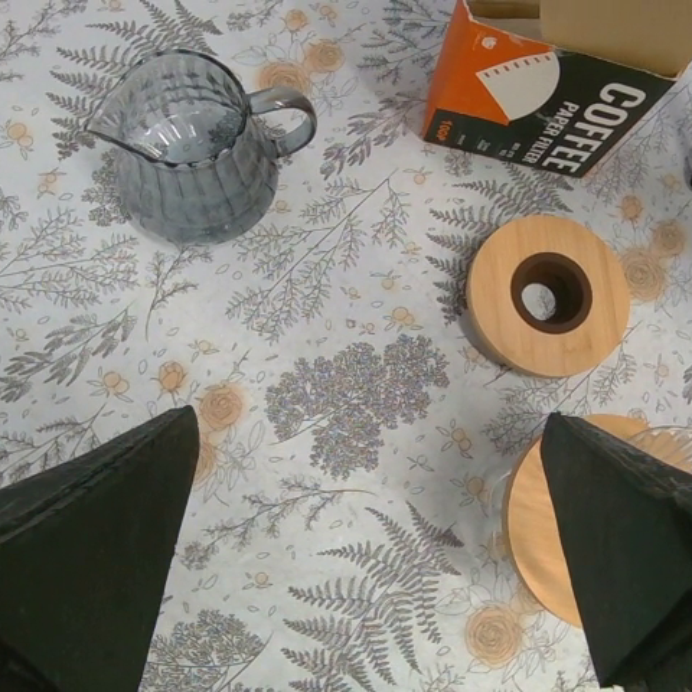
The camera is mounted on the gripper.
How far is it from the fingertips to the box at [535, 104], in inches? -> Close to 14 inches.
